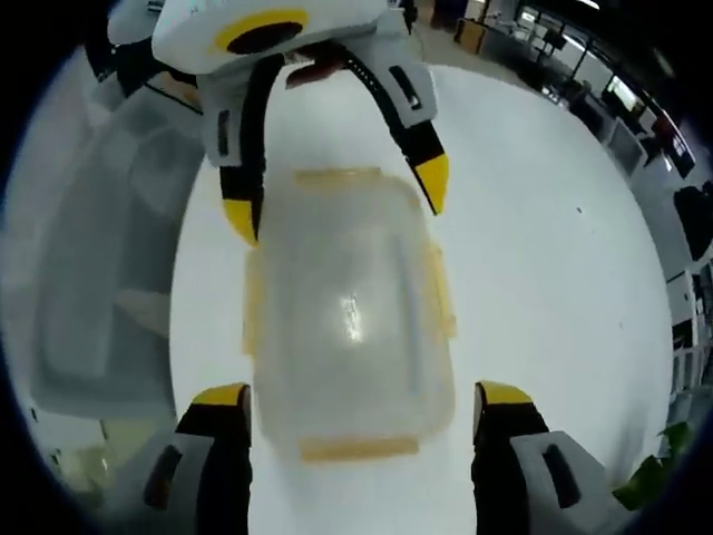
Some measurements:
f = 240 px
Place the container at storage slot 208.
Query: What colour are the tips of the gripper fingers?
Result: The tips of the gripper fingers are yellow.
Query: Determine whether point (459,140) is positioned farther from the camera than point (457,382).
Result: Yes
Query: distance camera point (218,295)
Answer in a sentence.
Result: The camera is 19.1 centimetres from point (218,295).
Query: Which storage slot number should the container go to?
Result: Slot 208.
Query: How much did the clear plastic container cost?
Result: Can't tell from the photo.
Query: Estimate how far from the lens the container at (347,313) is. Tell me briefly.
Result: 19.1 centimetres or so.
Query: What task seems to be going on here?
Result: Grippers seem to be handling a plastic container on a table, perhaps to open or close its lid.
